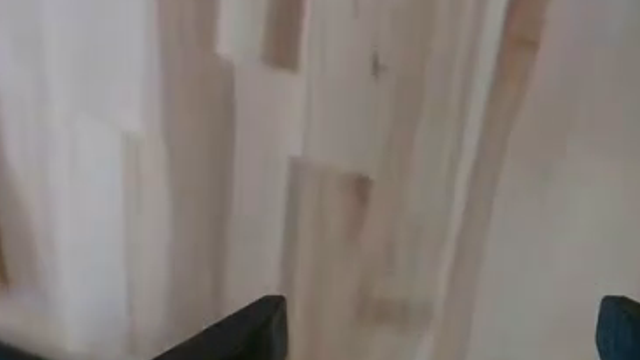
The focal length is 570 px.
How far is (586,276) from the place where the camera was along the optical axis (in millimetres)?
224

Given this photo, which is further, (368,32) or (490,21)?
(368,32)

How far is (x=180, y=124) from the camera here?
0.973 ft

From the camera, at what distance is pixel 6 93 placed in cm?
34.2

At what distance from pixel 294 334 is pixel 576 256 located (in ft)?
0.490

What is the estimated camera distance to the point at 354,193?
0.263 meters

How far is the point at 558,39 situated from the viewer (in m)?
0.210

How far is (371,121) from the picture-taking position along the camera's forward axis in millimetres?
251

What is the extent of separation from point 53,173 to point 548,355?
0.283m

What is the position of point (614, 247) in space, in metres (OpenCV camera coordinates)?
(0.121, 0.027, 0.216)

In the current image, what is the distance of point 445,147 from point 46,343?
0.296 m

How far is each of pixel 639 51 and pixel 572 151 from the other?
0.044 meters

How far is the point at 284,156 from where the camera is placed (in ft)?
0.902

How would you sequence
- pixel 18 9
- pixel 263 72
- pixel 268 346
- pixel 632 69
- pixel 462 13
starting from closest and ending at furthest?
pixel 268 346 → pixel 632 69 → pixel 462 13 → pixel 263 72 → pixel 18 9

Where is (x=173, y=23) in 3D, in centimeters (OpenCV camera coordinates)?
(-6.7, -7.3, 28.4)

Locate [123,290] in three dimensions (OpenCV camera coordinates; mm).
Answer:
(-112, 65, 343)

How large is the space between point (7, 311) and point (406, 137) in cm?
29.8

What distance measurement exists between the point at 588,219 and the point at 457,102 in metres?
0.072

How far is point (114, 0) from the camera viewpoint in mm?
296

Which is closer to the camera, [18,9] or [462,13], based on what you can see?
[462,13]

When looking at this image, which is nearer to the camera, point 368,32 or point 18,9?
point 368,32

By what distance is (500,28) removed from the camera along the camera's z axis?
0.219 m

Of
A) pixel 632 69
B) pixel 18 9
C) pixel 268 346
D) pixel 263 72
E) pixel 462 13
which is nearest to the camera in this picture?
pixel 268 346
